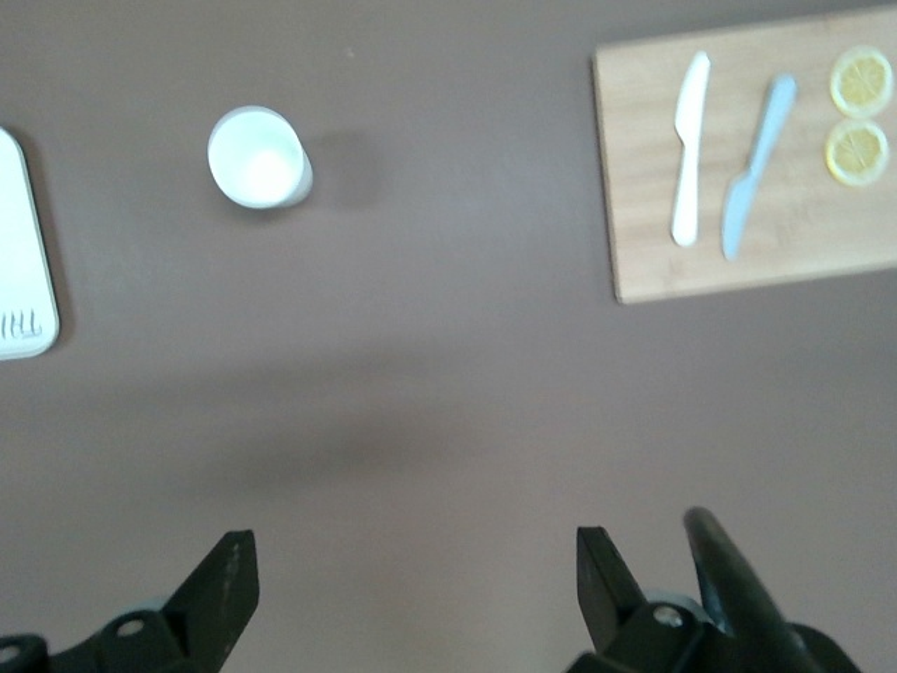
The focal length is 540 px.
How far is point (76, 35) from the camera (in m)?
0.500
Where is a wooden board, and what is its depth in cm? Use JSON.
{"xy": [648, 182], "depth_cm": 51.6}
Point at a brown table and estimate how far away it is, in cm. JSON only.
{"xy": [419, 393], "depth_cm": 54.9}
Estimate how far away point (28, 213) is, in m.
0.516
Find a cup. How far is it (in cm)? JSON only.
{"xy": [257, 159], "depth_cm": 47.3}
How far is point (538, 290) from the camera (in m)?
0.538
